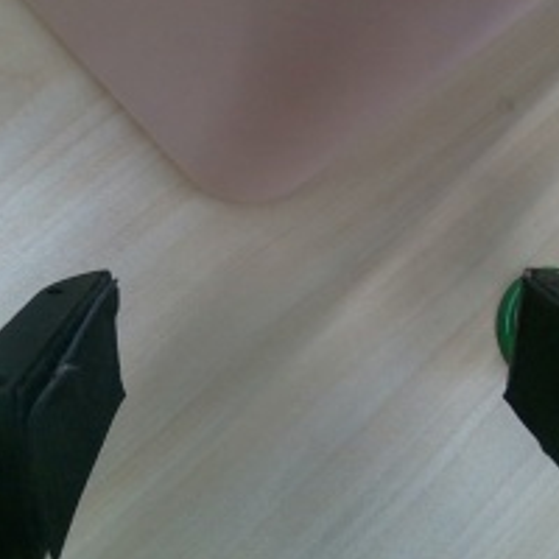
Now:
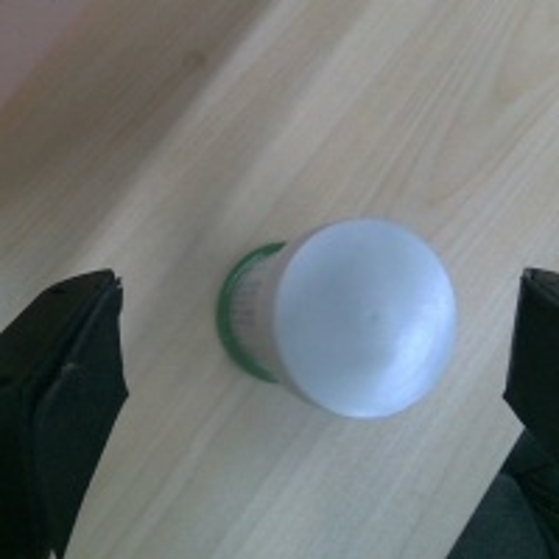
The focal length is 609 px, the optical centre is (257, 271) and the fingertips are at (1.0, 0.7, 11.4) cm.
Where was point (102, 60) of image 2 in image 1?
[438, 89]
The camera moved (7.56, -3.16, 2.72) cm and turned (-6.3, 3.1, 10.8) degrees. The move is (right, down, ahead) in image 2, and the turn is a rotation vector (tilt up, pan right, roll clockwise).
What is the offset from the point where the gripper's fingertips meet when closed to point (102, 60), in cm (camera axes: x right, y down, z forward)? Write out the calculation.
Same point in image 1: (438, 89)
Lens distortion: small
Without the rotation = (438, 89) rotated by (6.3, -3.1, -10.8) degrees = (365, -12)
Parallax in x = 365 - 102 = 263 px
Pixels from centre = 365 - 257 = 108 px
Depth = (focal length * move right - pixels from centre * move ahead) / parallax = (609 * 7.56 - 108 * 2.72) / 263 = (4604.04 - 293.76) / 263 = 4310.28 / 263 = 16.4 cm
Right of the camera = (x - centre x) * depth / focal length = (102 - 257) * 16.4 / 609 = -4.2 cm
Down from the camera = (y - centre y) * depth / focal length = (60 - 271) * 16.4 / 609 = -5.7 cm
From the fingertips = (right, down, depth) - fingertips = (-4.2, -5.7, 16.4) - (1.0, 0.7, 11.4) = (-5.2, -6.4, 5.0) cm
Would the fingertips close on that exact spot? no
